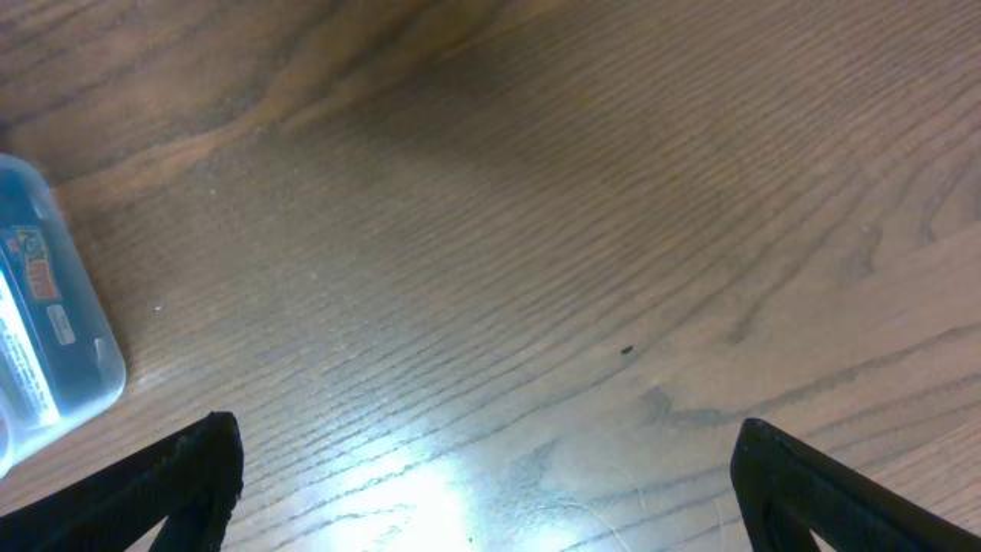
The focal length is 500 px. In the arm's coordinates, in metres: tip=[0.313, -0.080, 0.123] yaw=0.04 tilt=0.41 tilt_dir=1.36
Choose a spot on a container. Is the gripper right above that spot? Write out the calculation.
Container: at (63, 368)
Spot straight below the gripper: (455, 341)
Gap right in the image ≈ -0.149 m
Gap up in the image ≈ -0.004 m
Image right, in the arm's axes = (cos(yaw), sin(yaw)) = (cos(0.04), sin(0.04)) = (0.999, 0.040)
Image up, in the arm's axes = (-sin(yaw), cos(yaw)) = (-0.040, 0.999)
Move = gap right × image right + gap up × image up = -0.149 × (0.999, 0.040) + (-0.004) × (-0.040, 0.999) = (-0.149, -0.010) m
Target = tip + move = (0.313, -0.080) + (-0.149, -0.010) = (0.164, -0.090) m
Distance to move = √((-0.149)² + (-0.010)²) = 0.149 m
Lined up (within 0.02 m)? 0.149 ≥ 0.02, so no
